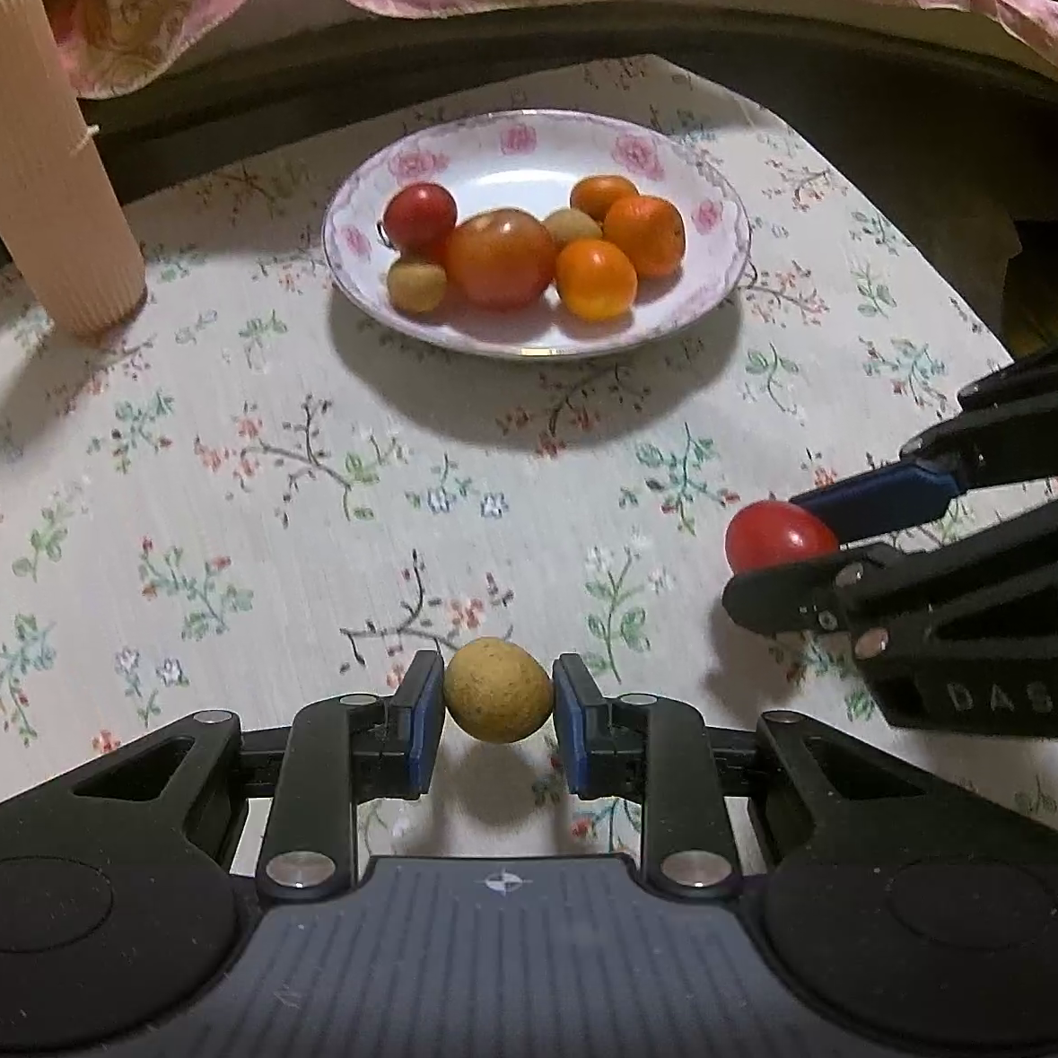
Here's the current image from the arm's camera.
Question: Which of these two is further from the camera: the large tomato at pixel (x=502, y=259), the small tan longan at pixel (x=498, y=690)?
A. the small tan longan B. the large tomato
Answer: B

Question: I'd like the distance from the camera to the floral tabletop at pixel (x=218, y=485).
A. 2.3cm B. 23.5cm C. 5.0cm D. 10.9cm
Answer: B

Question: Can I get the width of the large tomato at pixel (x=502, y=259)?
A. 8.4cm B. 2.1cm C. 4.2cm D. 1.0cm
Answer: C

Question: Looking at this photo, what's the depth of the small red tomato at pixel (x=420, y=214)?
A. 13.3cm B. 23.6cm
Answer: B

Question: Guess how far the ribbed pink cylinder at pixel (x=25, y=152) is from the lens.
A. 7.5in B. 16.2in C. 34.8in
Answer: A

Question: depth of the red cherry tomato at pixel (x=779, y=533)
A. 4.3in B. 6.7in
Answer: B

